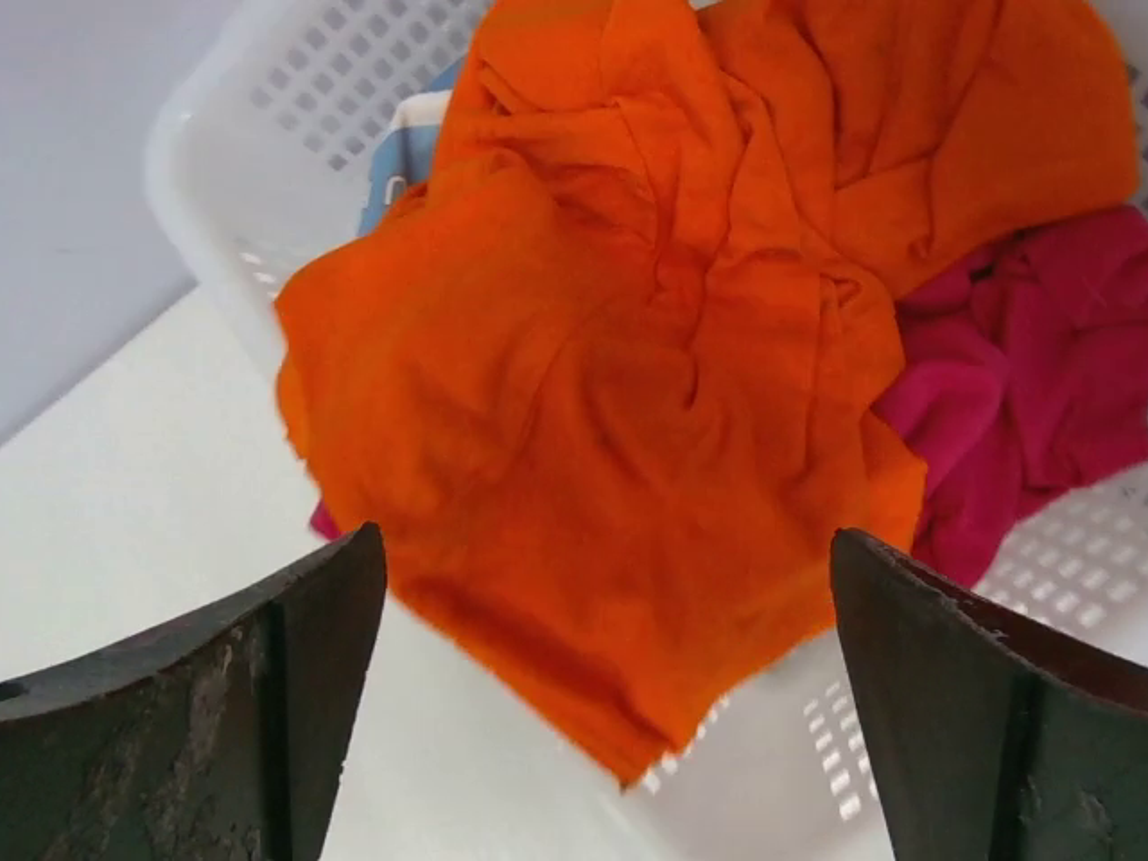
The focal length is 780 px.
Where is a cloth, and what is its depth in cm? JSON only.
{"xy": [1035, 330], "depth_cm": 25.5}
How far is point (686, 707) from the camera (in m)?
0.220
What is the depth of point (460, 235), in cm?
23.0
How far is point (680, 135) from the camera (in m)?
0.231
